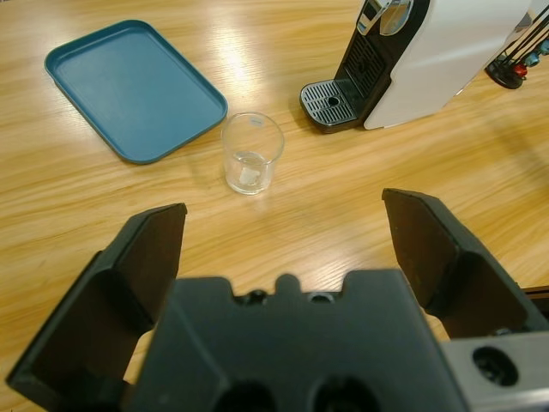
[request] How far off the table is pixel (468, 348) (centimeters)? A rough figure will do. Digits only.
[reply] 28
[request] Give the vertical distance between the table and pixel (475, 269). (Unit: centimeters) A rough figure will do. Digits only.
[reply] 26
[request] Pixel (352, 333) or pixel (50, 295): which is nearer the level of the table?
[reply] pixel (50, 295)
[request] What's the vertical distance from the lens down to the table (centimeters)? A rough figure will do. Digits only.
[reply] 32
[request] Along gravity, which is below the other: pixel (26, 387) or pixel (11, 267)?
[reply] pixel (11, 267)
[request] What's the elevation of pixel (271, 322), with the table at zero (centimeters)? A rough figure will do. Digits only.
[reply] 27
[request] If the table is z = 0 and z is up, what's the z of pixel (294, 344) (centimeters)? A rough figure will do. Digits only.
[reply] 27
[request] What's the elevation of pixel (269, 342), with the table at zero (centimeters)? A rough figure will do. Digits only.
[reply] 27
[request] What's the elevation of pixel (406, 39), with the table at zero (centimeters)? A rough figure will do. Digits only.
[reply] 15
